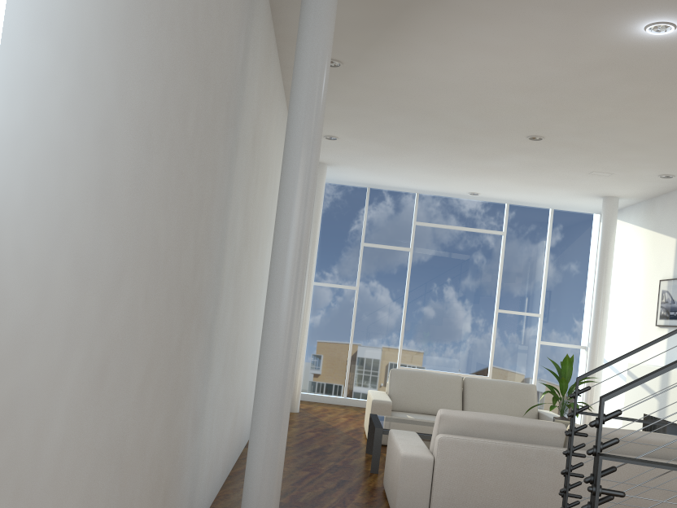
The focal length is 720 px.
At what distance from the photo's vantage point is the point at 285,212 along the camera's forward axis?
9.28 feet

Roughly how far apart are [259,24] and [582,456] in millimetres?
2227

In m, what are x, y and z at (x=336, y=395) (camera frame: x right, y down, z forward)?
(-0.02, 1.55, 7.85)

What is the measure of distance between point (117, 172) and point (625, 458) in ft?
4.18

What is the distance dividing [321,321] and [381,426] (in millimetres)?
3385

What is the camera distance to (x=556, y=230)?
807 centimetres

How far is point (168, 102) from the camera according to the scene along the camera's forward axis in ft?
5.60

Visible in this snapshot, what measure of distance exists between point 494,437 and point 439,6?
2045 mm

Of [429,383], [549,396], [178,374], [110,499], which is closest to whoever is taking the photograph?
[110,499]

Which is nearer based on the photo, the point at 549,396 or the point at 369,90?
the point at 369,90

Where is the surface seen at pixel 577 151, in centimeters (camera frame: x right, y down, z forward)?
(181, -78, 553)

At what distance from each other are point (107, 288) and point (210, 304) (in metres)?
1.30

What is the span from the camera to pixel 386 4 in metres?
3.36

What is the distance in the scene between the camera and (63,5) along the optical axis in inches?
40.7

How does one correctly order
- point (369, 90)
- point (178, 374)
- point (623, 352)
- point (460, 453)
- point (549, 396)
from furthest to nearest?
point (549, 396) > point (623, 352) > point (369, 90) > point (460, 453) > point (178, 374)

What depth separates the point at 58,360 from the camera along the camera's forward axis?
1.16m

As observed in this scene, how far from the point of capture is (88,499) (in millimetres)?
1402

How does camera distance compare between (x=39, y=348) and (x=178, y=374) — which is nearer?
(x=39, y=348)

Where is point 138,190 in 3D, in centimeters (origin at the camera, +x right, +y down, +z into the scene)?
(-43, -13, 153)

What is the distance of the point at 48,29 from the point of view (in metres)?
0.99

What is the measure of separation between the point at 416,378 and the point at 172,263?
14.7 feet

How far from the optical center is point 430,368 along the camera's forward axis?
25.9 ft

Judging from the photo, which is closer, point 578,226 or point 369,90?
point 369,90
